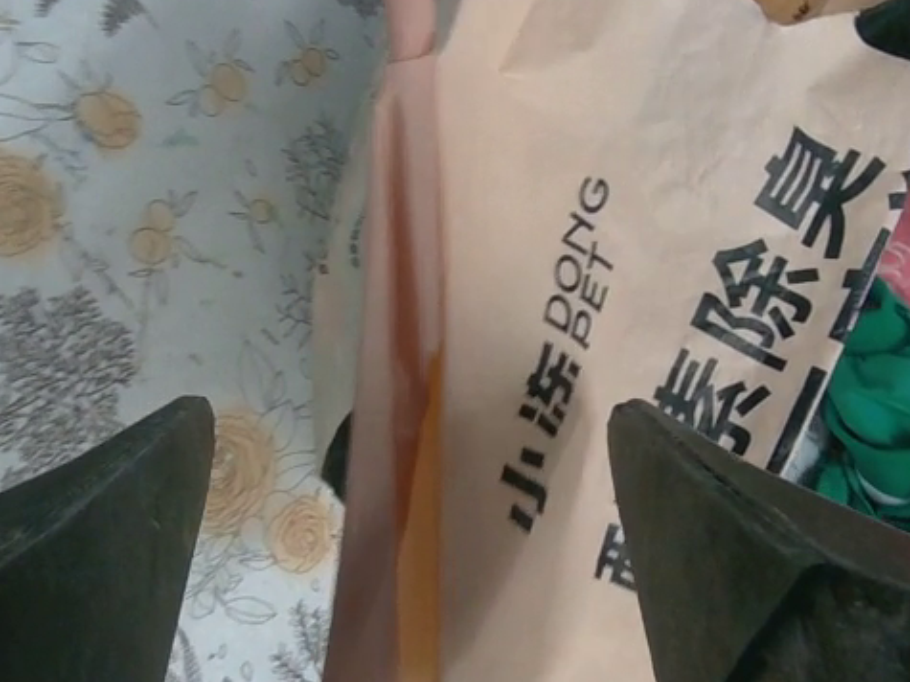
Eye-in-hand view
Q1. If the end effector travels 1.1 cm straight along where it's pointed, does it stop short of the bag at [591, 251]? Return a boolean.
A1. True

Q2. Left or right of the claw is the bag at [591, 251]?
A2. Right.

